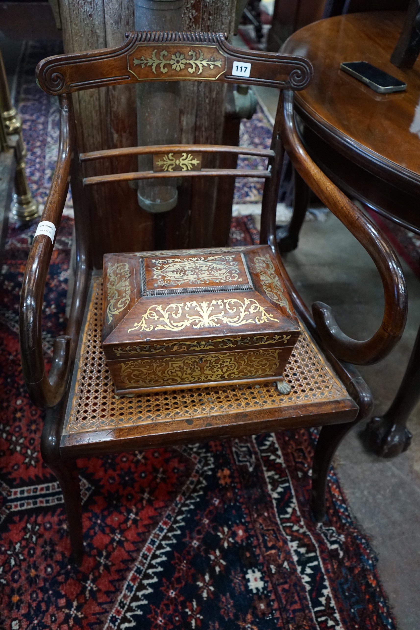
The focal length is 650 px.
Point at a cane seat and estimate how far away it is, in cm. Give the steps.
Pixel: (196, 404)
Opposite edges: (68, 404), (350, 399)
Size in the image = sqrt((350 - 68)**2 + (404 - 399)**2) = 282 px
Physical size ~ 44.2 cm
Depth = focal length * physical size / size in the image = 650 * 44.2 / 282 = 101.9 cm
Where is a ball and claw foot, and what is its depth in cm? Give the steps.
Pixel: (387, 437)
Opposite edges: (364, 429), (409, 445)
Size in the image = sqrt((409 - 364)**2 + (445 - 429)**2) = 48 px
Physical size ~ 9.9 cm
Depth = focal length * physical size / size in the image = 650 * 9.9 / 48 = 134.1 cm
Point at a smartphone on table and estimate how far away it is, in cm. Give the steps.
Pixel: (373, 77)
Opposite edges: (340, 63), (403, 90)
Size in the image = sqrt((403 - 340)**2 + (90 - 63)**2) = 69 px
Physical size ~ 13.3 cm
Depth = focal length * physical size / size in the image = 650 * 13.3 / 69 = 125.3 cm
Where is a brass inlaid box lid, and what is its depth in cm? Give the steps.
Pixel: (196, 317)
Opposite edges: (104, 319), (293, 314)
Size in the image = sqrt((293 - 104)**2 + (319 - 314)**2) = 189 px
Physical size ~ 28.7 cm
Depth = focal length * physical size / size in the image = 650 * 28.7 / 189 = 98.7 cm
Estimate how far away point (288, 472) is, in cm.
135.2
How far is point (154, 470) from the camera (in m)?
1.335
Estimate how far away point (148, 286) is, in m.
0.998
